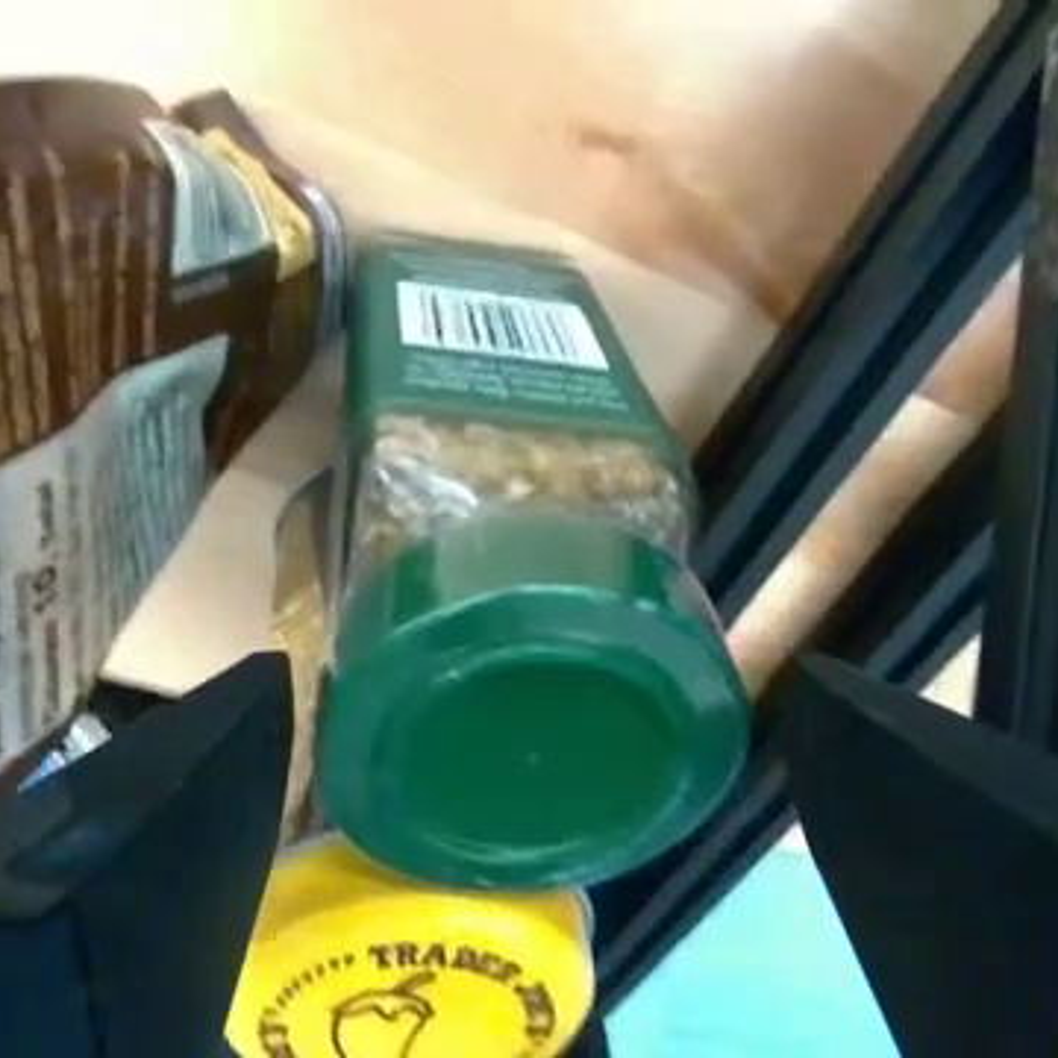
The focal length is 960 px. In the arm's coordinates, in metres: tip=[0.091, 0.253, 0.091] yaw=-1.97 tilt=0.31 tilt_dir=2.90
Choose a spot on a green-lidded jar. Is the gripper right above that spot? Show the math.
Green-lidded jar: at (539, 709)
Spot straight below the gripper: (551, 683)
Error right in the image ≈ -0.003 m
Error up in the image ≈ 0.006 m (measured in the arm's xy plane; from this camera angle, the point appears below the landing spot)
Image right, in the arm's axes = (cos(yaw), sin(yaw)) = (cos(-1.97), sin(-1.97)) = (-0.389, -0.921)
Image up, in the arm's axes = (-sin(yaw), cos(yaw)) = (0.921, -0.389)
Move = error right × image right + error up × image up = -0.003 × (-0.389, -0.921) + 0.006 × (0.921, -0.389) = (0.007, 0.000) m
New position = tip + move = (0.091, 0.253) + (0.007, 0.000) = (0.098, 0.253) m
Length of the move = √(0.007² + 0.000²) = 0.007 m
Lined up (within 0.02 m)? 0.007 < 0.02, so yes
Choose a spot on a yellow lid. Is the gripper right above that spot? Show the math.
Yellow lid: at (401, 968)
Spot straight below the gripper: (551, 683)
Error right in the image ≈ -0.018 m
Error up in the image ≈ -0.029 m
Image right, in the arm's axes = (cos(yaw), sin(yaw)) = (cos(-1.97), sin(-1.97)) = (-0.389, -0.921)
Image up, in the arm's axes = (-sin(yaw), cos(yaw)) = (0.921, -0.389)
Move = error right × image right + error up × image up = -0.018 × (-0.389, -0.921) + (-0.029) × (0.921, -0.389) = (-0.020, 0.028) m
New position = tip + move = (0.091, 0.253) + (-0.020, 0.028) = (0.071, 0.281) m
Length of the move = √((-0.020)² + 0.028²) = 0.034 m
Lined up (within 0.02 m)? 0.034 ≥ 0.02, so no
